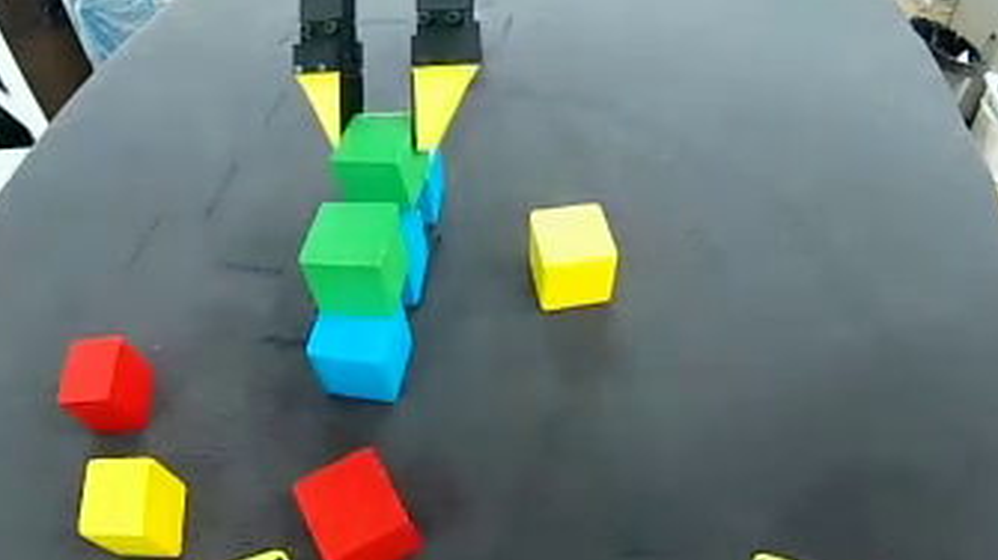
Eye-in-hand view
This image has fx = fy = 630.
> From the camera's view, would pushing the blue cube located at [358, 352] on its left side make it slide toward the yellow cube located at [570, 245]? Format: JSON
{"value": "yes"}
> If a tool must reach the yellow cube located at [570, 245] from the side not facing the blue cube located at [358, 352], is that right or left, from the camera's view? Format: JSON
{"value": "right"}
